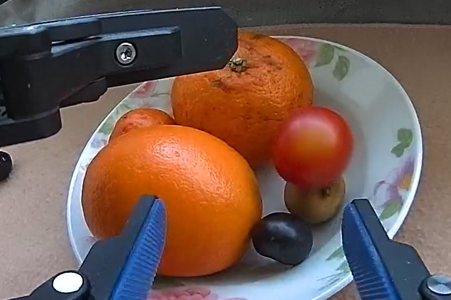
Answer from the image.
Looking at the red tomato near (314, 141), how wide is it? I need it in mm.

28 mm

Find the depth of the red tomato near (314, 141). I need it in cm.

13.9 cm

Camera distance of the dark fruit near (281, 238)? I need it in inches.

5.8 in

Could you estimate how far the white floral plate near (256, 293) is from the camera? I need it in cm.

14.1 cm

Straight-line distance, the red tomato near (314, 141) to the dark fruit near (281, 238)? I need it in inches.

1.6 in

